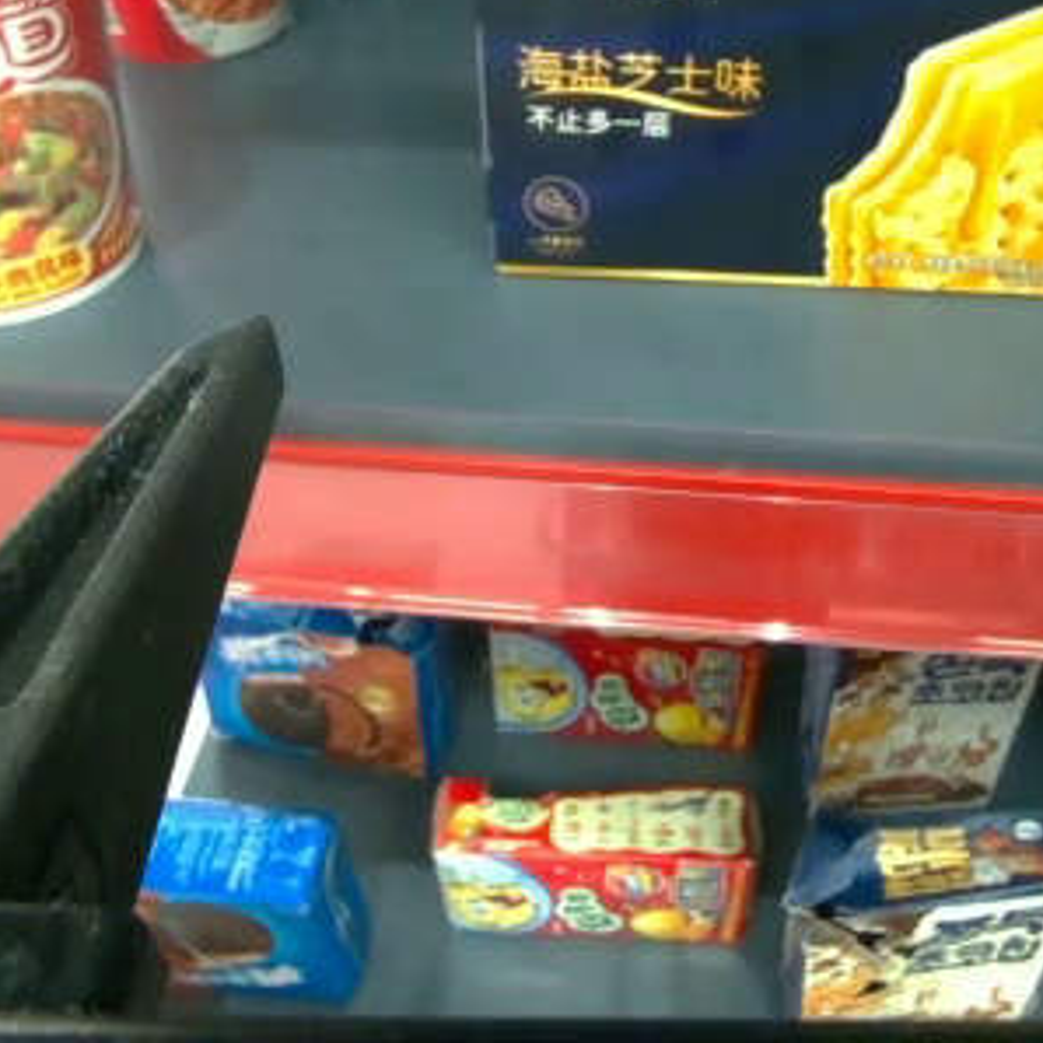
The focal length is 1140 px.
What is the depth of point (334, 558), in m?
0.258
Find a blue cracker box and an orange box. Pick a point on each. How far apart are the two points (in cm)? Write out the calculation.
Blue cracker box: pixel (257, 908), depth ~ 47.2 cm
Orange box: pixel (621, 862), depth ~ 50.3 cm
Difference across the image ~ 15.1 cm
Depth difference = 50.3 - 47.2 = 3.1 cm
Straight-line distance = sqrt(difference across the image**2 + depth difference**2) = sqrt(15.1**2 + 3.1**2) = 15.4 cm
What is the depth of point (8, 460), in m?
0.252
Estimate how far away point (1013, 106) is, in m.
0.260
